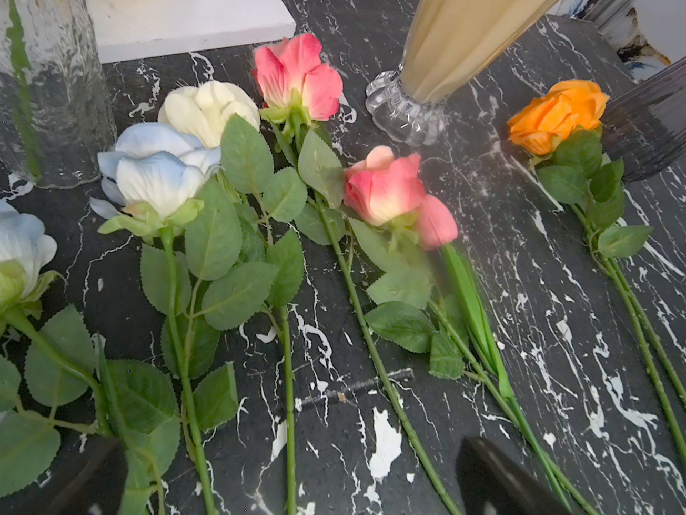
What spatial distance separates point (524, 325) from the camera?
0.346 m

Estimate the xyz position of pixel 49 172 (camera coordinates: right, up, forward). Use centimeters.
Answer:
(-19.9, 5.4, 21.3)

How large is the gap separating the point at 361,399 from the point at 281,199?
0.150 m

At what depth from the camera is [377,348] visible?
27.9 cm

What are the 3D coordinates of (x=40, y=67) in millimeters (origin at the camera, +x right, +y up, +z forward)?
(-153, 90, 157)

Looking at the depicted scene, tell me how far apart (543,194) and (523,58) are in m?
0.230

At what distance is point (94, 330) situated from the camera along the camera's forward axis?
0.206m

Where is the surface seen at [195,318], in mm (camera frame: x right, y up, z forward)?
(-94, -36, 212)

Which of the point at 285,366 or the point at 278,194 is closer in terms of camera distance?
the point at 285,366

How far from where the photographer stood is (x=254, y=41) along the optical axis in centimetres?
35.5

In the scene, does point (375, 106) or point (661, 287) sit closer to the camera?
point (375, 106)

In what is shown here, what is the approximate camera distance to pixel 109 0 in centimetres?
28.2

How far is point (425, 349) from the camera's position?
0.906ft

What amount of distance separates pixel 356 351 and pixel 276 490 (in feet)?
0.333

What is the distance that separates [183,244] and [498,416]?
0.272 m

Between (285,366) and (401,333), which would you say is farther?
(401,333)

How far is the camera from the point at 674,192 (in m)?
0.544

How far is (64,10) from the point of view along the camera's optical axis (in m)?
0.152

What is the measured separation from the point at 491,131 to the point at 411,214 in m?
0.222

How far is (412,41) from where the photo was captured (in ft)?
1.079

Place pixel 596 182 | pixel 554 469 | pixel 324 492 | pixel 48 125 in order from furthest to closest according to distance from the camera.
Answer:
pixel 596 182 → pixel 554 469 → pixel 324 492 → pixel 48 125

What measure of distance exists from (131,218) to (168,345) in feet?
0.261

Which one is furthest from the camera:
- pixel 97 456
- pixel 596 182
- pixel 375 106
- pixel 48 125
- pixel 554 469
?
pixel 596 182
